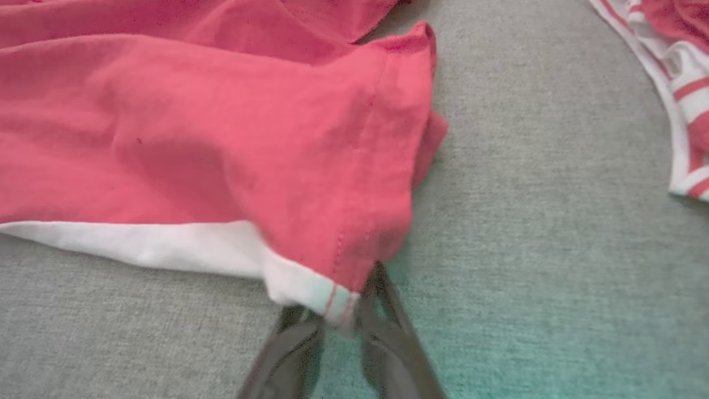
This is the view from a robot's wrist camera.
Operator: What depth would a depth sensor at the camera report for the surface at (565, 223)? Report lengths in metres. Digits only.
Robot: 0.119
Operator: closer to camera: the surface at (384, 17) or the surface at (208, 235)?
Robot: surface at (208, 235)
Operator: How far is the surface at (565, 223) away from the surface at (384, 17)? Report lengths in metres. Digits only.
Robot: 0.149
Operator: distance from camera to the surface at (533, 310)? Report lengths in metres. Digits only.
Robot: 0.104
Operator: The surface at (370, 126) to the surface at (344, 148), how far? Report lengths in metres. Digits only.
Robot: 0.012
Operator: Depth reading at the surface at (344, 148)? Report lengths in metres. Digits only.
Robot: 0.112
